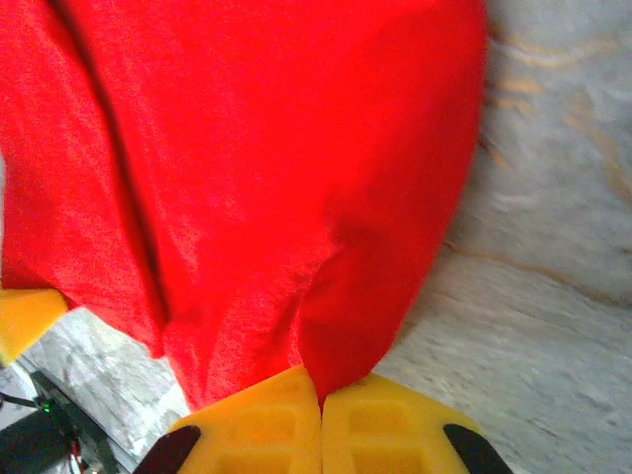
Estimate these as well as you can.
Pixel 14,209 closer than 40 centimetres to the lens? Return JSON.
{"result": true}
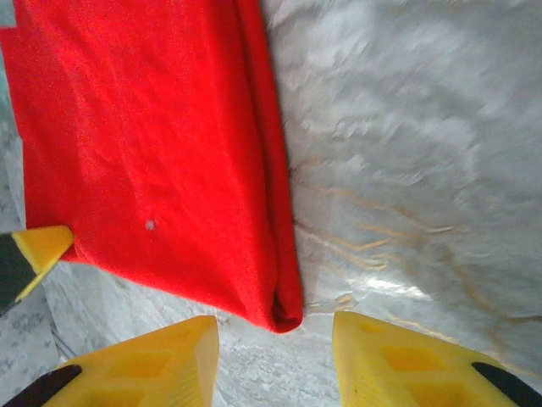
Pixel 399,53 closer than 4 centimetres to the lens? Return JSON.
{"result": false}
